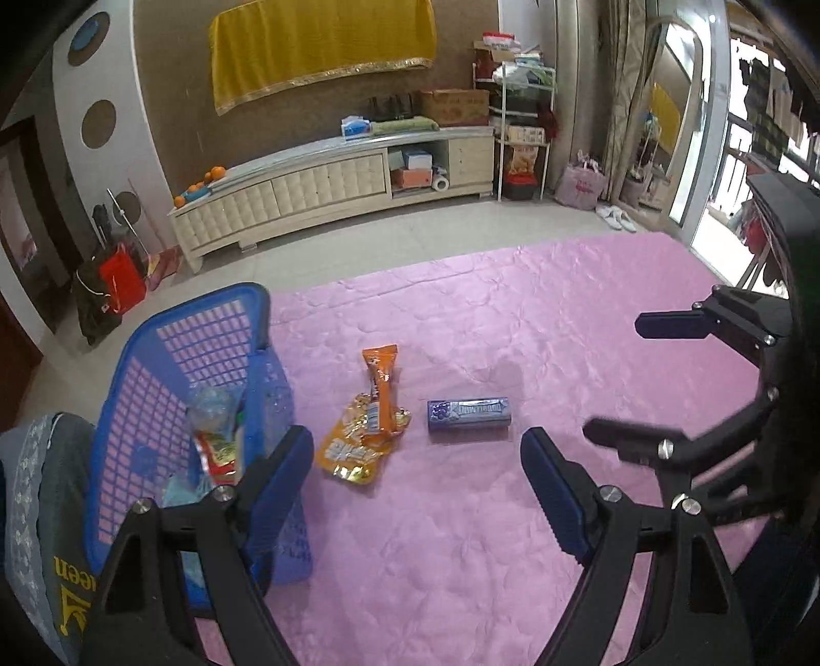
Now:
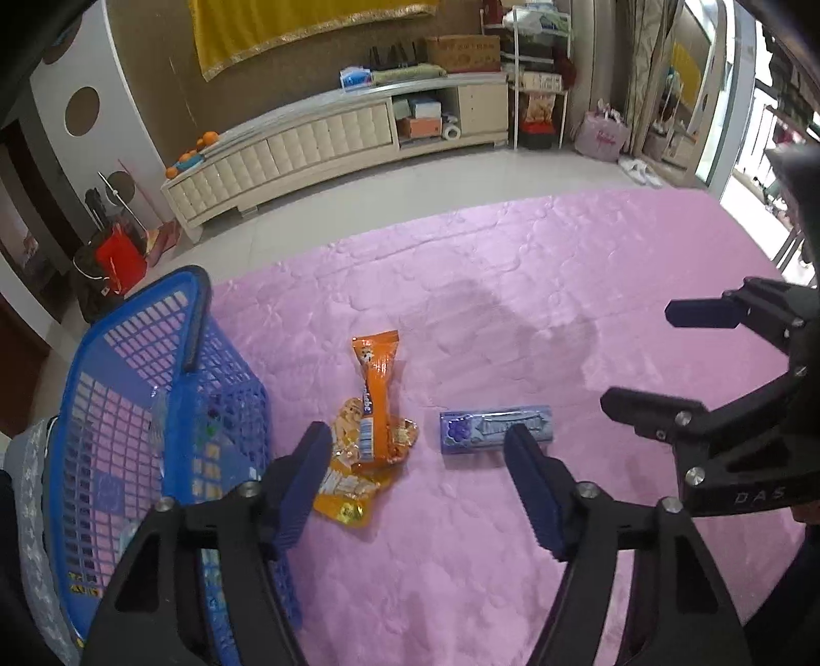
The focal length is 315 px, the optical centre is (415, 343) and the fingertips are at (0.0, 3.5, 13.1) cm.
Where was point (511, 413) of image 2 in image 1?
[480, 401]
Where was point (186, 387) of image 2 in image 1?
[260, 362]
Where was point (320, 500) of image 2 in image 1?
[334, 467]
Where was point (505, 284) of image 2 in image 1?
[477, 315]
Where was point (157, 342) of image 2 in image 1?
[204, 341]
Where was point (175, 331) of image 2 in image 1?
[224, 333]
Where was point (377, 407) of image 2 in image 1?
[382, 395]
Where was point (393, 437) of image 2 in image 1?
[393, 418]
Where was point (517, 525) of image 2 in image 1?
[488, 484]
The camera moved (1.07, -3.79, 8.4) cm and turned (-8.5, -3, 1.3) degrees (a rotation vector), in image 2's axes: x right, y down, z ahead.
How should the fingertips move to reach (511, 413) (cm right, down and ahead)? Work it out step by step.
In image 1: (480, 401)
Lens distortion: small
Corrected for the turn = (480, 401) rotated by (8.5, 3, -1.3) degrees = (497, 352)
Disparity in y = 352 - 413 = -61 px
Pixels from centre = 352 - 343 = 9 px
Depth = (focal length · move down - pixels from centre · move ahead) / disparity = (315 · (-3.79) - 9 · 8.4) / (-61) = (-1193.85 - 75.6) / (-61) = -1269.45 / (-61) = 20.8 cm
Right of the camera ≈ 6.7 cm
Down from the camera ≈ 4.9 cm
From the fingertips = (right, down, depth) - fingertips = (6.7, 4.9, 20.8) - (0.0, 3.5, 13.1) = (6.7, 1.4, 7.7) cm
Is that point where the fingertips would close? no
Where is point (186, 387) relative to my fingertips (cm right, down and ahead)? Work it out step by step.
In image 1: (260, 362)
Lens distortion: too large to triangulate
Depth ≈ 11.7 cm
Right of the camera ≈ -10.7 cm
Down from the camera ≈ 2.0 cm
From the fingertips = (right, down, depth) - fingertips = (-10.7, 2.0, 11.7) - (0.0, 3.5, 13.1) = (-10.7, -1.5, -1.4) cm
Is that point where the fingertips would close? no
